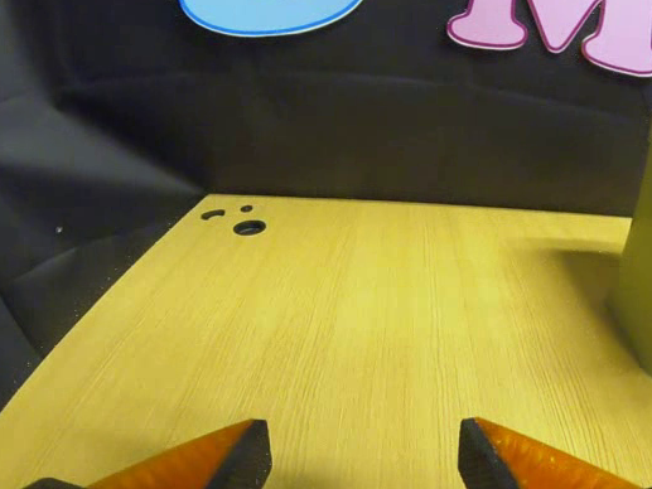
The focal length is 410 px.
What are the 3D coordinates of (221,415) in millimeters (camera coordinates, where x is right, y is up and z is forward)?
(-95, -170, 319)

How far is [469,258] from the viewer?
0.545 metres

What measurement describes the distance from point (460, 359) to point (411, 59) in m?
0.461

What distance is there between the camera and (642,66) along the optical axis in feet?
1.354

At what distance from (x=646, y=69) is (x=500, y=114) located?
0.878ft

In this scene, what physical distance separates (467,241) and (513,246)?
0.075 metres

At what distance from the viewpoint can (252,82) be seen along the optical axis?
0.579 metres

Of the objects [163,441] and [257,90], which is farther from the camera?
[257,90]

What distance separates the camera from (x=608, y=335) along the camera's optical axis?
1.236ft

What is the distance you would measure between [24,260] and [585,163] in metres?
1.052

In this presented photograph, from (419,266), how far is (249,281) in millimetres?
228

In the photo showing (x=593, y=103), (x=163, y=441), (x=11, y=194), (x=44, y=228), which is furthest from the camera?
(x=44, y=228)

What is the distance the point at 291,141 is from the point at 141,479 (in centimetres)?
61.5

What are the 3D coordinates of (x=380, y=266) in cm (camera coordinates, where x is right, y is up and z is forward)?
(7.3, -3.4, 53.7)

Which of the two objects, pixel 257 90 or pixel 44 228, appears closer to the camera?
pixel 257 90

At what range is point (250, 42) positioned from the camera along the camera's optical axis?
0.531 m

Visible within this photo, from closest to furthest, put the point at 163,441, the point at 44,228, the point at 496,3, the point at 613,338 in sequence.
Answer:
the point at 163,441 < the point at 613,338 < the point at 496,3 < the point at 44,228

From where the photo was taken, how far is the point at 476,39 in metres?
0.475

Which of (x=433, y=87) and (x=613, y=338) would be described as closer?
(x=613, y=338)

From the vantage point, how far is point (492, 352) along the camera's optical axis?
1.247ft

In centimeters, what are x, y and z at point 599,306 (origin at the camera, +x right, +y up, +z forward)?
(34.9, -9.2, 42.6)

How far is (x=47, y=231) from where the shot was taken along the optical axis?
0.666 m

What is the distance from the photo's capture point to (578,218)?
645mm
